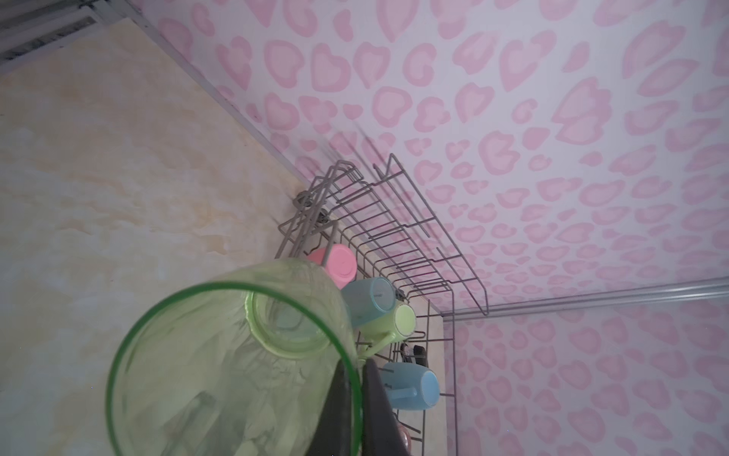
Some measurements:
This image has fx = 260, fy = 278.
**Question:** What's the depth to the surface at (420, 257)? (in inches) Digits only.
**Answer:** 30.6

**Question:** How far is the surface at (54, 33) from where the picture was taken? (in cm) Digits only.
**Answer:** 32.2

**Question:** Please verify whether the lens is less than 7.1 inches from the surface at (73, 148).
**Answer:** no

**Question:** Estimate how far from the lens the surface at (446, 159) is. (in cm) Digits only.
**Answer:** 52.8

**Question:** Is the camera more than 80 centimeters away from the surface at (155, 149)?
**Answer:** no

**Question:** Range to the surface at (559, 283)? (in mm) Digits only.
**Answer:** 766

